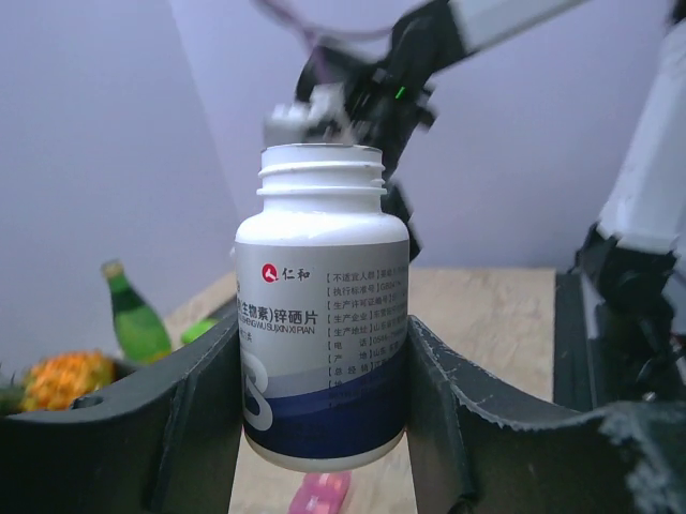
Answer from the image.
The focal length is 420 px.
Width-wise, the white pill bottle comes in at 2 inches.
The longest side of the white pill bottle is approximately 3 inches.
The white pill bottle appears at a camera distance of 4 inches.
